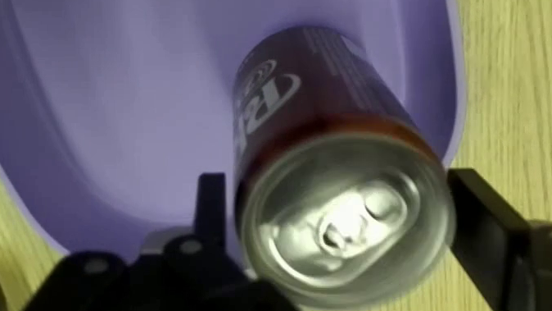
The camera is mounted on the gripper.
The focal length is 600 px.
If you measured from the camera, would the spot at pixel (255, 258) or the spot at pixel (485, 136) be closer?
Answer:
The spot at pixel (255, 258).
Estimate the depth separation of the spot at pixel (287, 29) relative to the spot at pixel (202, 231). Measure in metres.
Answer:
0.106 m.
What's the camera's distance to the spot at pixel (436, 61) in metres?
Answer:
0.240 m.
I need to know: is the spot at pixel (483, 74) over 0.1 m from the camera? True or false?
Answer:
True.
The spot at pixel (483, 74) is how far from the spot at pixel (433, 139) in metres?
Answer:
0.034 m.
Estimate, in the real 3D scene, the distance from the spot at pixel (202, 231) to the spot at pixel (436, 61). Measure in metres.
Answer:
0.145 m.
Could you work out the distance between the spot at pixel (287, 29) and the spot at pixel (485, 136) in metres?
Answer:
0.097 m.
